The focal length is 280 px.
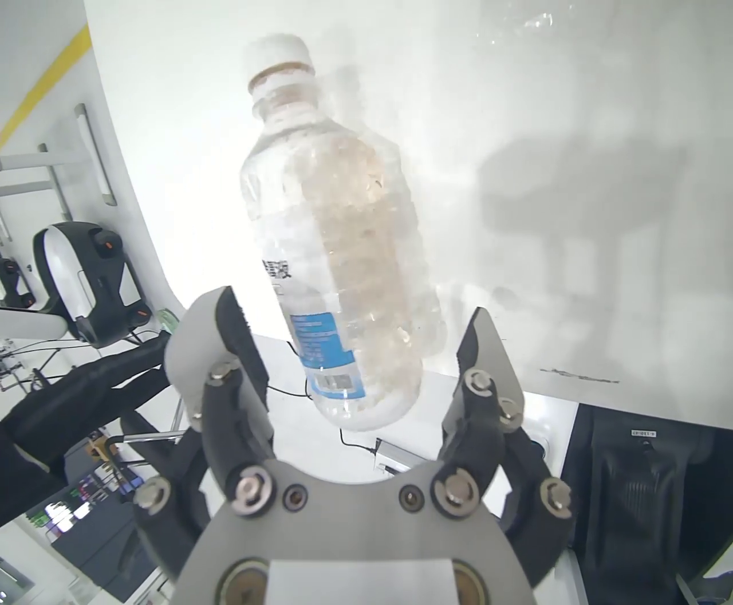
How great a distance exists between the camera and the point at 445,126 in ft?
0.415

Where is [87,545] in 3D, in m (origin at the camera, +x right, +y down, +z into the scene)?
(-3.132, 2.777, 2.768)

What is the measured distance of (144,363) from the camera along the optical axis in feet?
4.524

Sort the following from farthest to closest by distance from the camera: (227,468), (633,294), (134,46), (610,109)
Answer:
(134,46) → (633,294) → (610,109) → (227,468)

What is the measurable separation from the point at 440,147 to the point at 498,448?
5.11 inches

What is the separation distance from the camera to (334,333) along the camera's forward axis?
0.321 feet

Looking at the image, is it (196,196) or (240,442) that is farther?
(196,196)

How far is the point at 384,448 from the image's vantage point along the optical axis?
45.96 inches

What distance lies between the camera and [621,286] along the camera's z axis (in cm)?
11.9

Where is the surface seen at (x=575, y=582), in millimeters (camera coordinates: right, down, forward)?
(416, 528, 455)

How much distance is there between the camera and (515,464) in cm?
7.6

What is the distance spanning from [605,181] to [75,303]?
2.027 meters

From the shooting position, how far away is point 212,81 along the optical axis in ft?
0.562

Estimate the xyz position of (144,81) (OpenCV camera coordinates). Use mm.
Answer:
(-166, -175, 196)

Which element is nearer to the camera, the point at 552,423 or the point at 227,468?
the point at 227,468

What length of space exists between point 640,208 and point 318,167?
0.132 m

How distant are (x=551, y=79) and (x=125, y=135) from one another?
319mm

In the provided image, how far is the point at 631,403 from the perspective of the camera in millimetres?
135

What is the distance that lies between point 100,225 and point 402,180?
210.3 cm

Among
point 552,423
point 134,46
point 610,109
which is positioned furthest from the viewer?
point 552,423

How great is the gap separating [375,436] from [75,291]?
5.476ft

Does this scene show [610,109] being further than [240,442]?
Yes

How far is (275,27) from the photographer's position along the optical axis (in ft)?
0.461
